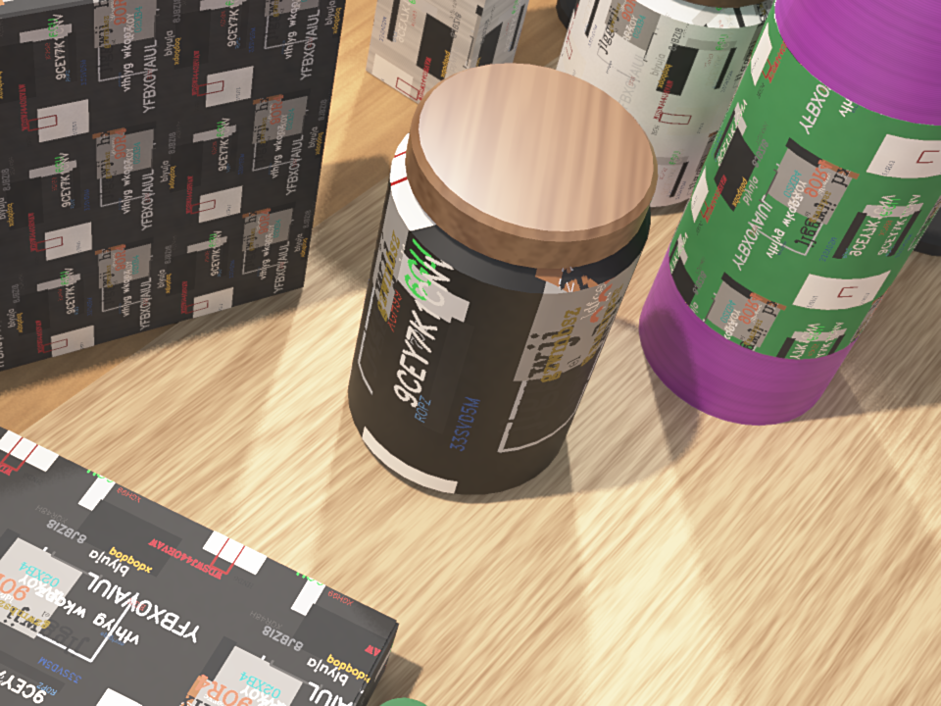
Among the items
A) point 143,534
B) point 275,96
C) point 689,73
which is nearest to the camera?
point 143,534

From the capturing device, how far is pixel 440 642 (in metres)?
0.449

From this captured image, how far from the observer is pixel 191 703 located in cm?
38.8

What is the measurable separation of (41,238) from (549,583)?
195 millimetres

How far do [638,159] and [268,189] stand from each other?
13.3 cm

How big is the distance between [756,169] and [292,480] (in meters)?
0.182

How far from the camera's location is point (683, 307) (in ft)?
1.665

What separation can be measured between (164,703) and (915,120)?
267 millimetres

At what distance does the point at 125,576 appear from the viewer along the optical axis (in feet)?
1.339

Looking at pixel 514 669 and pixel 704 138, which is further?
pixel 704 138

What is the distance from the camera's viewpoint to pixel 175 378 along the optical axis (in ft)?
1.619

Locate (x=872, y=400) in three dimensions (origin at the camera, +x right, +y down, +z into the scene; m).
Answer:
(0.154, 0.018, 0.548)

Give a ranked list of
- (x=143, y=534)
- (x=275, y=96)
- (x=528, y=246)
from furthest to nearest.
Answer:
(x=275, y=96) > (x=143, y=534) > (x=528, y=246)

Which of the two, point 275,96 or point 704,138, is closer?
point 275,96

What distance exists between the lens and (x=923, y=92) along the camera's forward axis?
15.94 inches

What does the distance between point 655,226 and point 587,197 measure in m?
0.192

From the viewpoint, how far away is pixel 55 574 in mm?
404

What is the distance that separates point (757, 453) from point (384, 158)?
191 millimetres

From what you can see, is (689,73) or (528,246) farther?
(689,73)

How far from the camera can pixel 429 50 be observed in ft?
1.911

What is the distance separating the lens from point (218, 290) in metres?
0.505

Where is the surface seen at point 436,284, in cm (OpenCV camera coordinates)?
(-1.0, -1.9, 40.8)

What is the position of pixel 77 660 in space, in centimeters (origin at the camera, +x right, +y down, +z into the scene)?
(-10.7, 8.4, 39.0)
